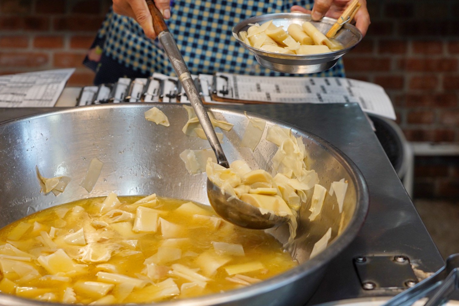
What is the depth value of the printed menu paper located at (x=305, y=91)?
47.5 inches
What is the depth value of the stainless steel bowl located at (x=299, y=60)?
36.8 inches
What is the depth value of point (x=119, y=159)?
38.4 inches
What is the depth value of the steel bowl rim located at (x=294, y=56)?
36.3 inches
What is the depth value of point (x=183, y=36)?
52.2 inches
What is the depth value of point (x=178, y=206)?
37.2 inches
